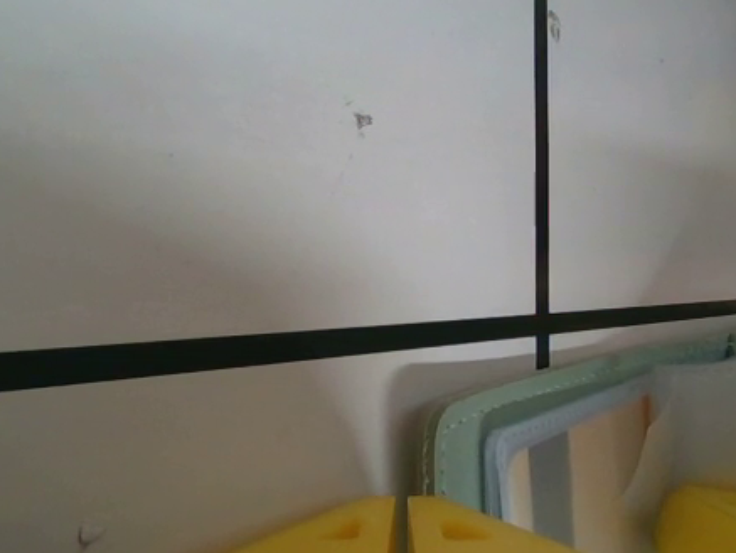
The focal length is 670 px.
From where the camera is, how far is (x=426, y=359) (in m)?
0.104

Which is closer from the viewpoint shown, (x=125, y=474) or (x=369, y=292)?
(x=125, y=474)

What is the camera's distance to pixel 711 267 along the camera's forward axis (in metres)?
0.165

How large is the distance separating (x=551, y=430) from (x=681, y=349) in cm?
5.5

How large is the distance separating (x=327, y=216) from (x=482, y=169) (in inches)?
1.30

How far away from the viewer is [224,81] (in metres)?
0.083

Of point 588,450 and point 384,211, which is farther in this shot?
point 588,450

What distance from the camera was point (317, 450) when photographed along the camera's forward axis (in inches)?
3.59

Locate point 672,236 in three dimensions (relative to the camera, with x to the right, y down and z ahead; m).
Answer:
(0.071, -0.009, 0.152)

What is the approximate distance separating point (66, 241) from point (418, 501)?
5.3 centimetres

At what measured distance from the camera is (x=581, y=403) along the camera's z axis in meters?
0.124

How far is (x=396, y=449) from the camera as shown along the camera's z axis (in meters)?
0.100

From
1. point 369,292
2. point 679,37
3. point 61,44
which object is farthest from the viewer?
point 679,37

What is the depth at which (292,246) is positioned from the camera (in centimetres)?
8.9

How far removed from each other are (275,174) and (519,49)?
57mm

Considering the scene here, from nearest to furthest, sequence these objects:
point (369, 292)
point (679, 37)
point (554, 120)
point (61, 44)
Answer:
point (61, 44), point (369, 292), point (554, 120), point (679, 37)

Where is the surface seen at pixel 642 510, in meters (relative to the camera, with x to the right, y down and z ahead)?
(0.058, 0.050, 0.138)

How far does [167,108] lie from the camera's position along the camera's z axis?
7.8 cm

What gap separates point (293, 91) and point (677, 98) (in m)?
0.106

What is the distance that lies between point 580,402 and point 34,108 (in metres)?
0.101

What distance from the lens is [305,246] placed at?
90 mm

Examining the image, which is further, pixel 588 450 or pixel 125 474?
pixel 588 450

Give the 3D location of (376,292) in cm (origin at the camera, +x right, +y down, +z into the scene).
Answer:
(0.1, 0.2, 9.7)
